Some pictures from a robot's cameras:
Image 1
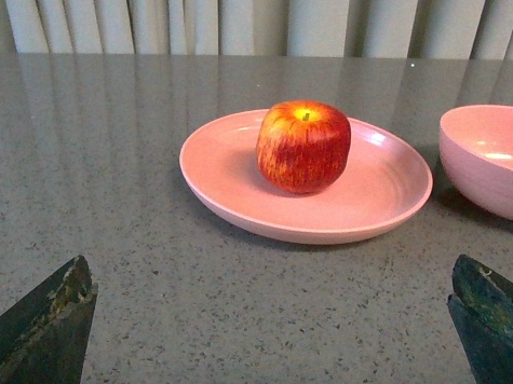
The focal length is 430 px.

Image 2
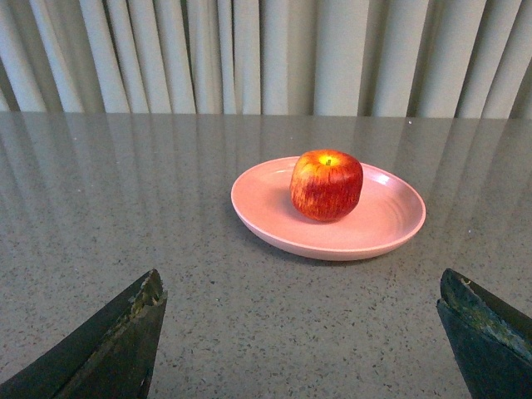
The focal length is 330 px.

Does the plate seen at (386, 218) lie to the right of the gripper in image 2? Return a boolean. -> True
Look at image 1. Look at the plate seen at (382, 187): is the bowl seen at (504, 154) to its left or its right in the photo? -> right
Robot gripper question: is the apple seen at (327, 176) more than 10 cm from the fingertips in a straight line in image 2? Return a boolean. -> True
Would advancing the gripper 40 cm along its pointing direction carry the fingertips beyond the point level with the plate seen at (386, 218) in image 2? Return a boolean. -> True
